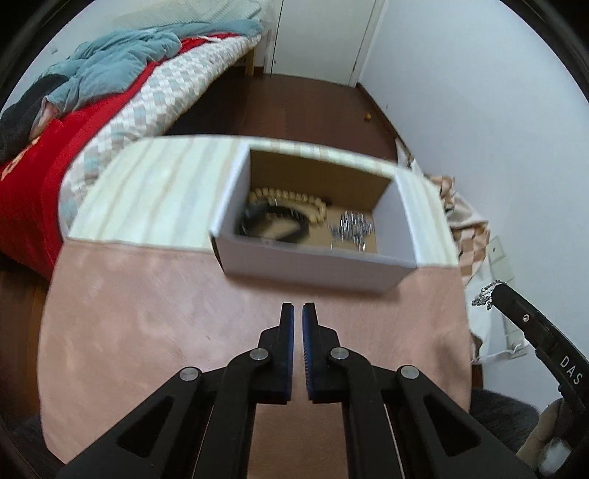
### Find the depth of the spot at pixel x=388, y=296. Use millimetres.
240 millimetres

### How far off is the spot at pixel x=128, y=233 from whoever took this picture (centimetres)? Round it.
22 centimetres

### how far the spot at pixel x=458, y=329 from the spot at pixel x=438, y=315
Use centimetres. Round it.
4 centimetres

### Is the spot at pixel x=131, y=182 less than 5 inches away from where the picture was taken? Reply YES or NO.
NO

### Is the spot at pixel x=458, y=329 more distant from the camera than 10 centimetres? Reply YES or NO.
YES

